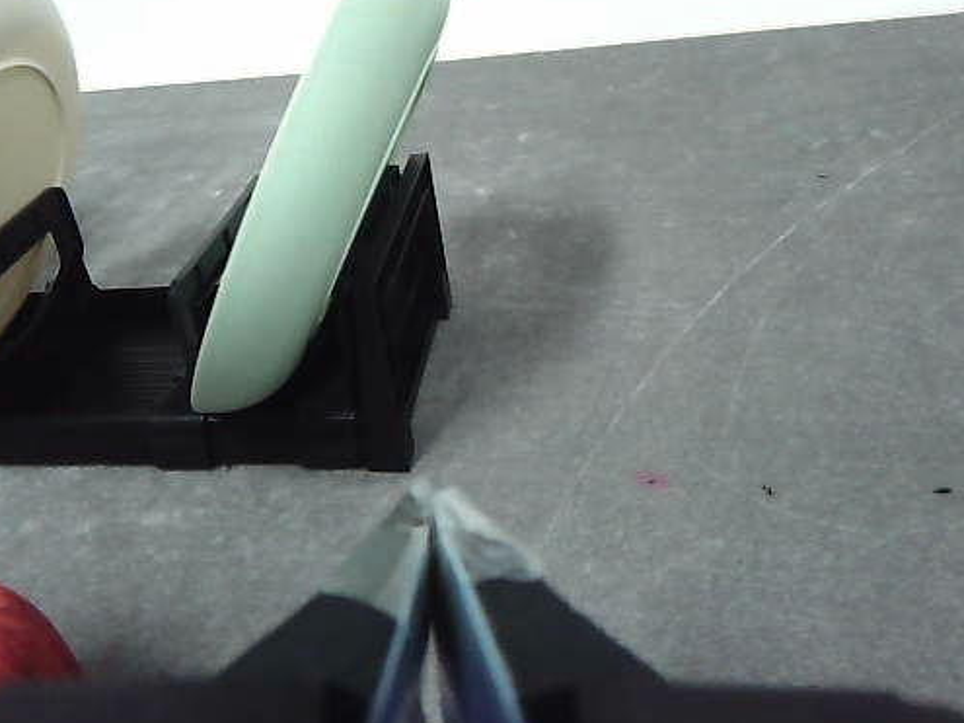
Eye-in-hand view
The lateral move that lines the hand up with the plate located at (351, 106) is 0.02m to the left.
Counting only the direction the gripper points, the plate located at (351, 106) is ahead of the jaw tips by 0.13m.
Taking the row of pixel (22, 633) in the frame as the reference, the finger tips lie above it.
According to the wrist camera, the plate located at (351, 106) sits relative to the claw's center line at 0.05m up.
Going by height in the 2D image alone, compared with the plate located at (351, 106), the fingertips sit lower.
